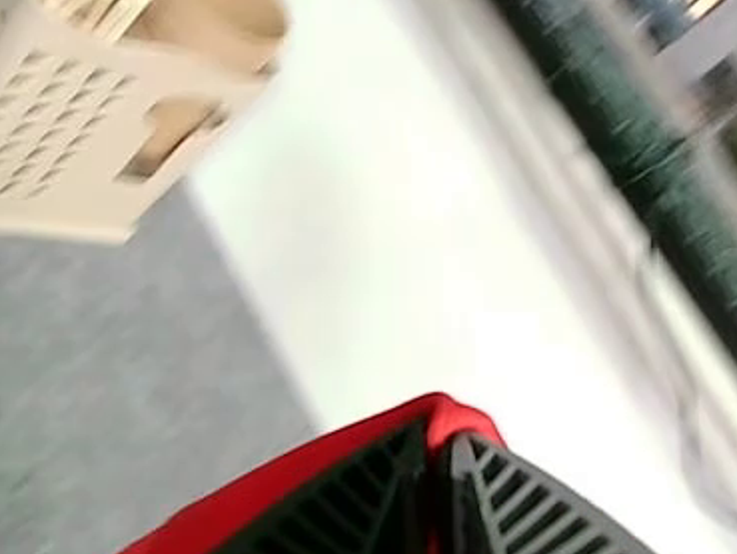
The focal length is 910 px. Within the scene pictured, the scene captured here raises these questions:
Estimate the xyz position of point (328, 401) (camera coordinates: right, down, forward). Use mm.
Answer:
(-27, 83, 614)

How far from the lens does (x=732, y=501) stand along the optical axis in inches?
18.16

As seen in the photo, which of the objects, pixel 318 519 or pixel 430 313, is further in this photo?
pixel 430 313

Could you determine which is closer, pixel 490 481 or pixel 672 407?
pixel 490 481

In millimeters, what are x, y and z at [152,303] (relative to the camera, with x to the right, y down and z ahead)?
(-142, 18, 620)

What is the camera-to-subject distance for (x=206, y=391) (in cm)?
60.9

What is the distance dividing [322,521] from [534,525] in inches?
0.99

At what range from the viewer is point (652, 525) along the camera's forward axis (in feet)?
1.588

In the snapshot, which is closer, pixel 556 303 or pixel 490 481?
pixel 490 481

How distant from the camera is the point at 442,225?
573mm

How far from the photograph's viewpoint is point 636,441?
1.615ft

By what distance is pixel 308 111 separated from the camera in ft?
2.092

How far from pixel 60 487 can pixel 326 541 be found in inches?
17.15

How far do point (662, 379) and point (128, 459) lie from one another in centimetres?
30.8

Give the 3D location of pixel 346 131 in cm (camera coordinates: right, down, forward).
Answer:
(-1.4, -9.8, 61.9)

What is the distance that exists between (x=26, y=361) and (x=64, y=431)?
4.5 centimetres

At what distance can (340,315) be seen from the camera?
61.3 centimetres

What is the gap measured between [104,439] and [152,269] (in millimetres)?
142

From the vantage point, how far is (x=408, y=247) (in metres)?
0.587

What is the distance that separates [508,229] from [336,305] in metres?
0.135

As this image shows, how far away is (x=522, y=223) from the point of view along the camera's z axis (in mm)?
543
